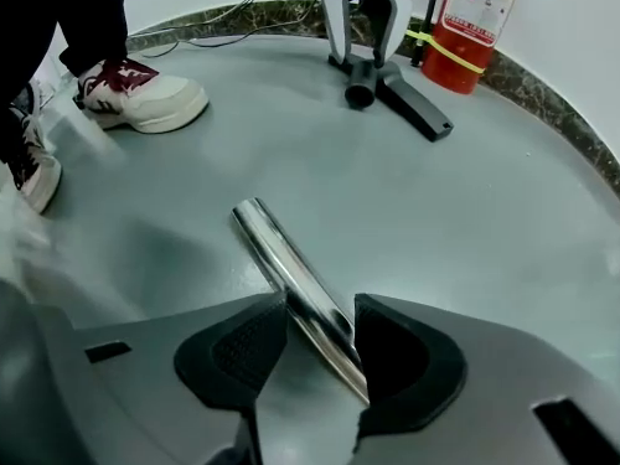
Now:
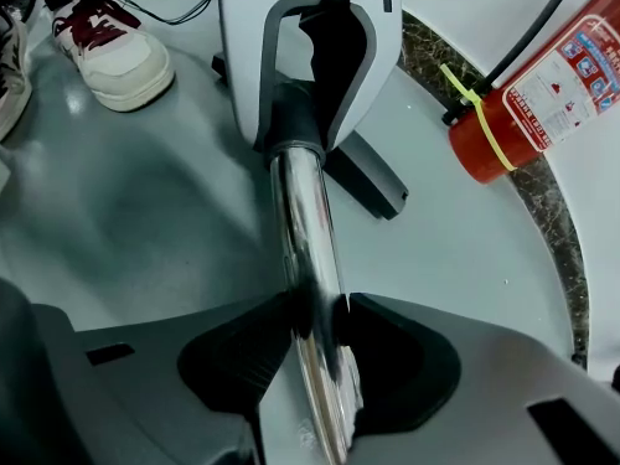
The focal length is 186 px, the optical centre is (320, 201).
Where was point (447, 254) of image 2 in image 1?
[466, 141]
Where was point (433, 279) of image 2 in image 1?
[466, 158]
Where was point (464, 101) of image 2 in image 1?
[420, 42]
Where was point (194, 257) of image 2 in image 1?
[286, 187]
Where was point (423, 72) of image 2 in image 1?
hidden
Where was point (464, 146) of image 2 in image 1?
[437, 75]
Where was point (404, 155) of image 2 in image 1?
hidden
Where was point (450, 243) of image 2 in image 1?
[464, 134]
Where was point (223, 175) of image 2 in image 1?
[283, 135]
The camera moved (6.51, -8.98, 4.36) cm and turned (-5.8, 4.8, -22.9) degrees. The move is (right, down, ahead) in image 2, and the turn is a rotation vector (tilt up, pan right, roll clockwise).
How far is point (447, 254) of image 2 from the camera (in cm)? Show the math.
Same point in image 1: (466, 141)
Lens distortion: too large to triangulate
Estimated depth ≈ 19.9 cm
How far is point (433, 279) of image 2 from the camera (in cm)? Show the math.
Same point in image 1: (466, 158)
Lens distortion: too large to triangulate
Estimated depth ≈ 18.3 cm
